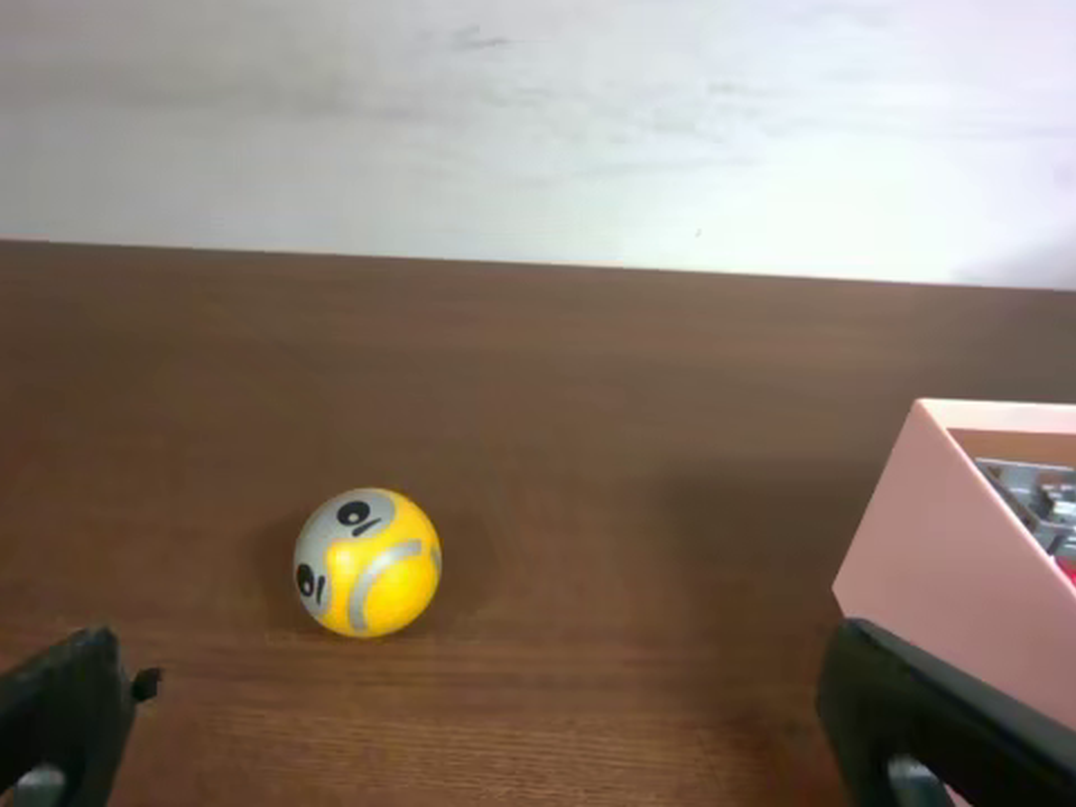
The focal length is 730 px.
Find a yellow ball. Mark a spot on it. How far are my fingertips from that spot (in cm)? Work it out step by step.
Where the fingertips would meet: at (476, 663), depth ≈ 9.5 cm
Yellow ball: at (368, 548), depth ≈ 27.4 cm
Forward = object depth − fingertip depth = 27.4 − 9.5 = 17.9 cm
Right of the fingertips ≈ -4.2 cm
Down from the fingertips ≈ 2.0 cm
Total distance = √(forward² + right² + down²) = √(17.9² + (-4.2)² + 2.0²) = 18.5 cm
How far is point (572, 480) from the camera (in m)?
0.385
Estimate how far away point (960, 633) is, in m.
0.240
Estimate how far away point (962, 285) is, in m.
0.606
